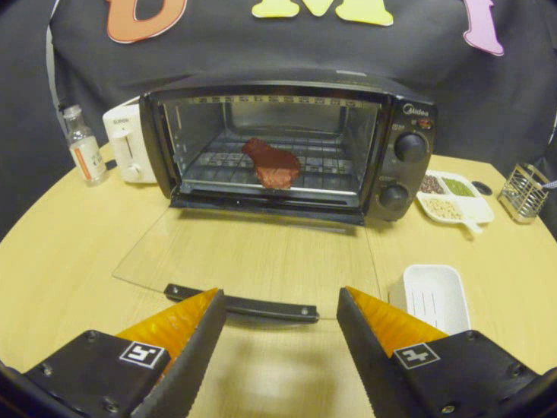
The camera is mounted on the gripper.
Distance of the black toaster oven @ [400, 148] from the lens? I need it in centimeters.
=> Roughly 23.1 cm from the viewpoint.
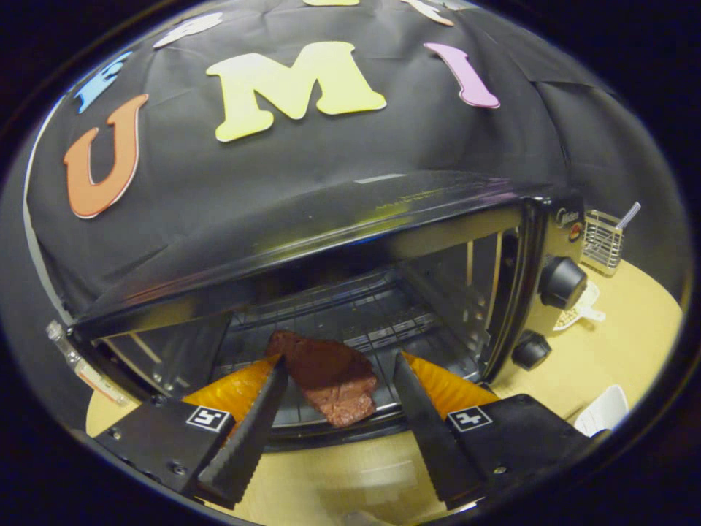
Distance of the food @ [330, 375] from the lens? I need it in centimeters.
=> Roughly 15.3 cm from the viewpoint.
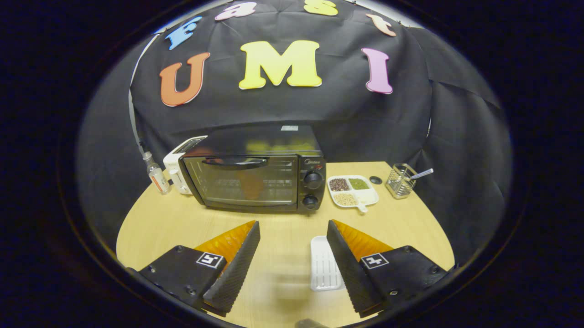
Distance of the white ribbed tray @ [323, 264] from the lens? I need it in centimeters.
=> Roughly 23.1 cm from the viewpoint.
